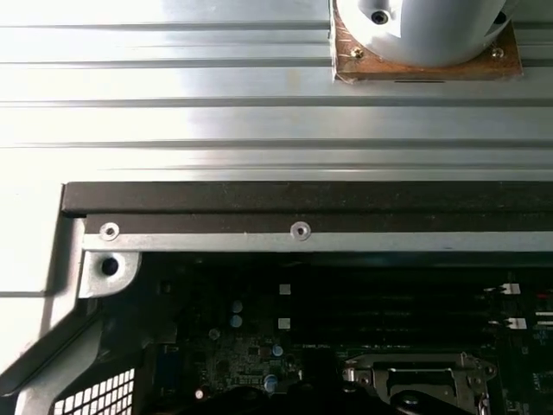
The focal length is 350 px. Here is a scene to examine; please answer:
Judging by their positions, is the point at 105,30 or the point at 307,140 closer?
the point at 307,140

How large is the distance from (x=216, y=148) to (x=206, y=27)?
12.3cm

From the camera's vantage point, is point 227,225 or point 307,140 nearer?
point 227,225

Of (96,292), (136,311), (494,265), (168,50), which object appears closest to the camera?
(96,292)

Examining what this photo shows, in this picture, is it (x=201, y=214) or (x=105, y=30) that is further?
(x=105, y=30)

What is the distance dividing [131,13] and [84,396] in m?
0.323

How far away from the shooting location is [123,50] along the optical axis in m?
0.306

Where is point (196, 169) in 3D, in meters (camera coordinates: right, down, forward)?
(-0.064, -0.033, 0.277)

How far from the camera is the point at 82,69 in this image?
0.301 metres

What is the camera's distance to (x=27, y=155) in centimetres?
28.0

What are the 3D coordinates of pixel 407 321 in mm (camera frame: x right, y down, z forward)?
(85, 72, 222)

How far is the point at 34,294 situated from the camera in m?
0.086

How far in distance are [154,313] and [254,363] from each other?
0.098m

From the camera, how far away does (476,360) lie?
0.214 metres

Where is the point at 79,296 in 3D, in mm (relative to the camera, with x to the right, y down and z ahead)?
(-51, 22, 88)

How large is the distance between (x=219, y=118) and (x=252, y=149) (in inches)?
1.55

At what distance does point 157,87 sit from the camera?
29.6 centimetres

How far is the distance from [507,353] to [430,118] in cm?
18.2

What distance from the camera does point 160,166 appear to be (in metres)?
0.278

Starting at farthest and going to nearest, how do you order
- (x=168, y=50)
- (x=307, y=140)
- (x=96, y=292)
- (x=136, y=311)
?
(x=168, y=50)
(x=307, y=140)
(x=136, y=311)
(x=96, y=292)

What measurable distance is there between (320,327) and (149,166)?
0.181 metres

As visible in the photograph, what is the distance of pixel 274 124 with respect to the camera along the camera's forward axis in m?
0.285

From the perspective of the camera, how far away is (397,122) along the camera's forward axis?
0.933 feet
